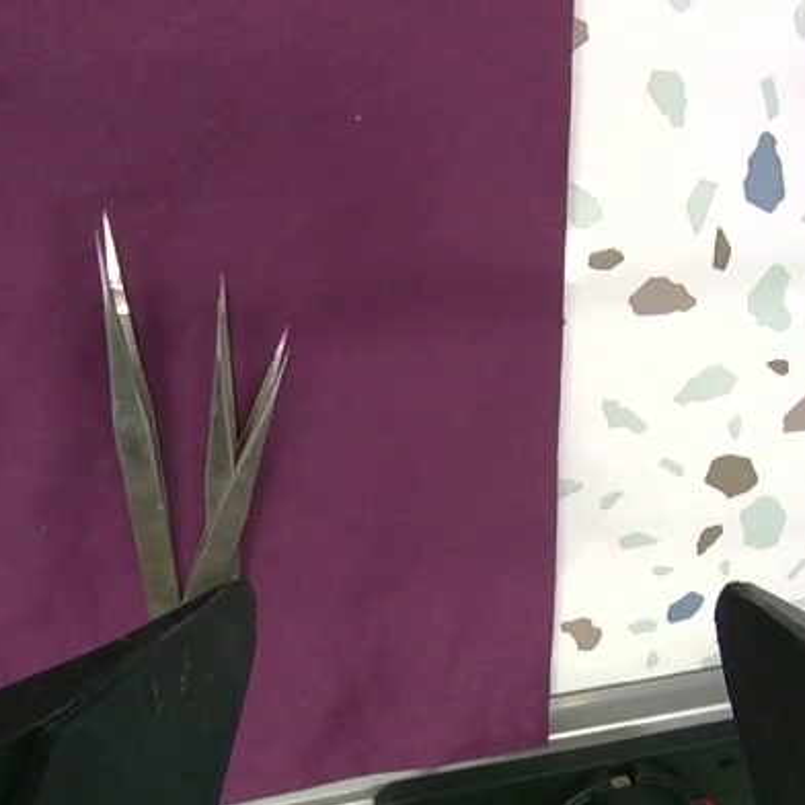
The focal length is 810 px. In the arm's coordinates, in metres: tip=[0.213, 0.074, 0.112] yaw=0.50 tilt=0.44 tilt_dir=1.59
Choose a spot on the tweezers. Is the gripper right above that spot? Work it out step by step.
Tweezers: at (233, 450)
Going straight down, the gripper lands at: (414, 404)
Gap right in the picture ~ -0.053 m
Gap up in the picture ~ -0.007 m
Picture right, in the arm's axes = (cos(yaw), sin(yaw)) = (cos(0.50), sin(0.50)) = (0.878, 0.479)
Picture up, in the arm's axes = (-sin(yaw), cos(yaw)) = (-0.479, 0.878)
Move = gap right * picture right + gap up * picture up = -0.053 * (0.878, 0.479) + (-0.007) * (-0.479, 0.878) = (-0.043, -0.032) m
New position = tip + move = (0.213, 0.074) + (-0.043, -0.032) = (0.170, 0.042) m
Distance to move = sqrt((-0.043)**2 + (-0.032)**2) = 0.054 m
Lined up (within 0.02 m)? 0.054 >= 0.02, so no
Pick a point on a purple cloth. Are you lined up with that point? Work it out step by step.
Purple cloth: at (360, 159)
Going straight down, the gripper lands at: (414, 404)
Gap right in the picture ~ -0.011 m
Gap up in the picture ~ 0.068 m
Picture right, in the arm's axes = (cos(yaw), sin(yaw)) = (cos(0.50), sin(0.50)) = (0.878, 0.479)
Picture up, in the arm's axes = (-sin(yaw), cos(yaw)) = (-0.479, 0.878)
Move = gap right * picture right + gap up * picture up = -0.011 * (0.878, 0.479) + 0.068 * (-0.479, 0.878) = (-0.042, 0.054) m
New position = tip + move = (0.213, 0.074) + (-0.042, 0.054) = (0.171, 0.128) m
Distance to move = sqrt((-0.042)**2 + 0.054**2) = 0.068 m
Lined up (within 0.02 m)? 0.068 >= 0.02, so no
